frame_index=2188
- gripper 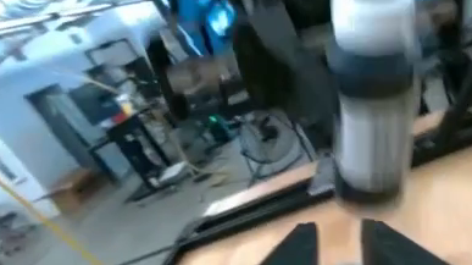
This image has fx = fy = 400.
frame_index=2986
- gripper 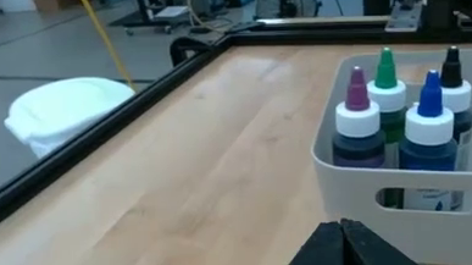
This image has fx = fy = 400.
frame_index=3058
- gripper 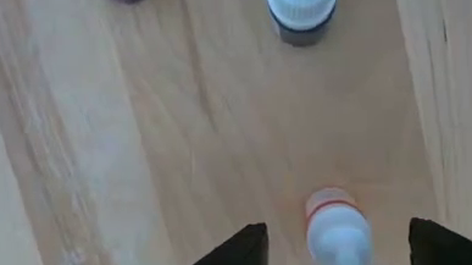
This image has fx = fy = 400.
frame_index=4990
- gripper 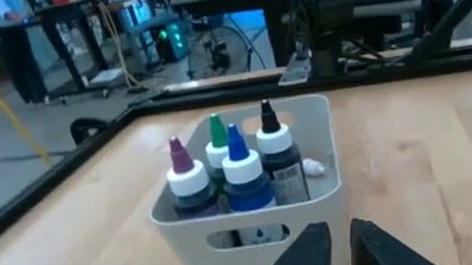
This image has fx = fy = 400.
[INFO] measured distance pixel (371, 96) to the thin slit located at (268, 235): 0.38 m
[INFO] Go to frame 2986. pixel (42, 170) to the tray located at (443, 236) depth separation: 0.21 m
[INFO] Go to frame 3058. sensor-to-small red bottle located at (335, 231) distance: 0.10 m
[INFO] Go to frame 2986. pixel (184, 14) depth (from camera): 4.62 m
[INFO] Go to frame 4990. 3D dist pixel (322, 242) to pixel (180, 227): 0.20 m
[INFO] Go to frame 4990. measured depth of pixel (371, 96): 0.59 m
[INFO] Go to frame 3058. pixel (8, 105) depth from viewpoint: 0.15 m
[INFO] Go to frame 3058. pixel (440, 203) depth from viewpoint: 0.13 m
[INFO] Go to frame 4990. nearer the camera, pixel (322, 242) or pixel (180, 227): pixel (322, 242)
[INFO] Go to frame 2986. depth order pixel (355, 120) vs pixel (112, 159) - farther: pixel (112, 159)
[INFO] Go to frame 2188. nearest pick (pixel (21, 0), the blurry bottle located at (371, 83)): the blurry bottle located at (371, 83)
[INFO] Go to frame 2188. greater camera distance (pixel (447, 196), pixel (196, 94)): pixel (447, 196)
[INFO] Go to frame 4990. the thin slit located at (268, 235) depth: 0.29 m
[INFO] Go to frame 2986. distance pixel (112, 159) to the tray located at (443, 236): 0.35 m
